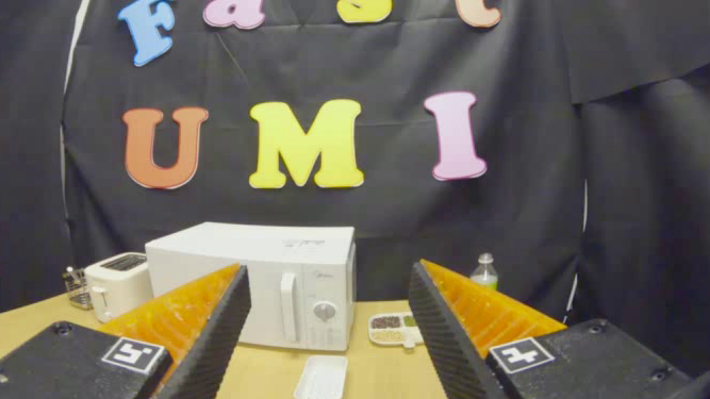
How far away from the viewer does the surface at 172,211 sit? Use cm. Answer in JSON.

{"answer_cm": 101}

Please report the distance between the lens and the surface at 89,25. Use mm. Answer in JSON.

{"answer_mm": 825}

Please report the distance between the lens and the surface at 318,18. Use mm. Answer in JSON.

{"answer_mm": 1024}

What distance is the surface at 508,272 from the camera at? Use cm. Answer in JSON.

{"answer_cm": 105}

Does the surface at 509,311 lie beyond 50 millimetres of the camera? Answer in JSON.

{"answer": true}

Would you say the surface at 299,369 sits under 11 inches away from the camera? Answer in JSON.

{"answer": false}

